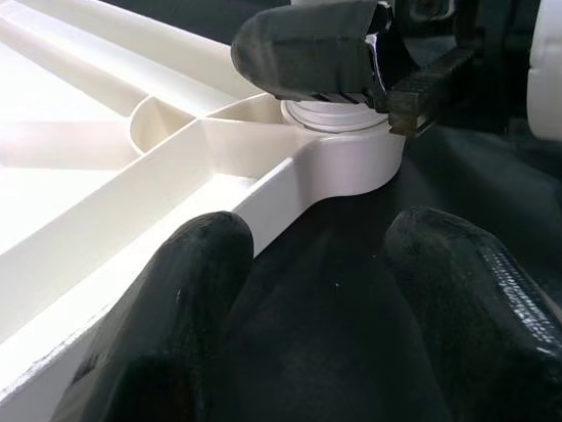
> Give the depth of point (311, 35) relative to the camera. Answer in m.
0.11 m from the camera.
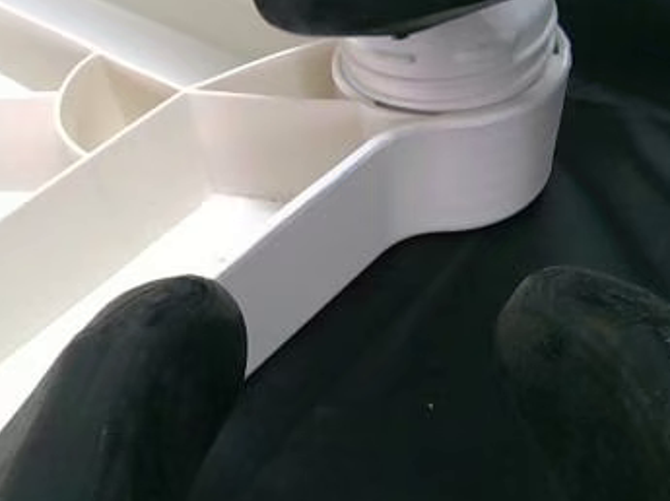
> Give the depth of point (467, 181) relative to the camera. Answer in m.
0.17 m from the camera.
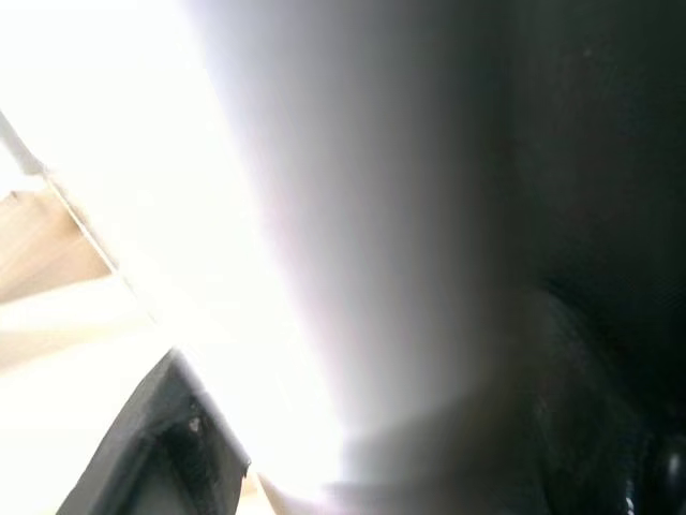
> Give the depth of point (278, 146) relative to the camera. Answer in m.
0.06 m from the camera.
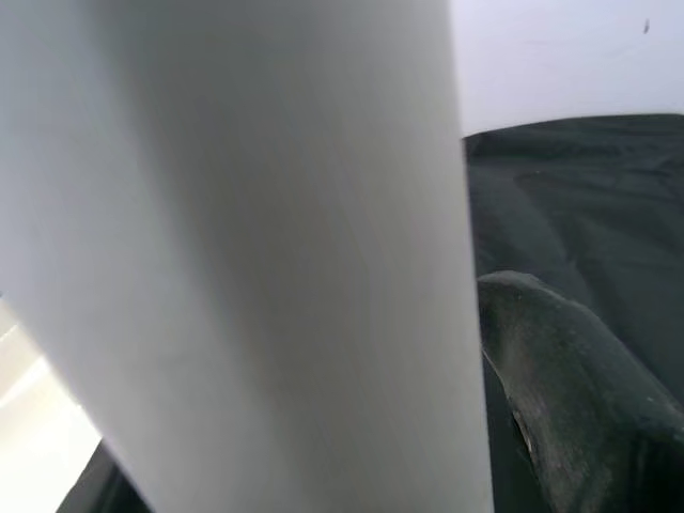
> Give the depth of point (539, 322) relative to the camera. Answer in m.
0.06 m from the camera.
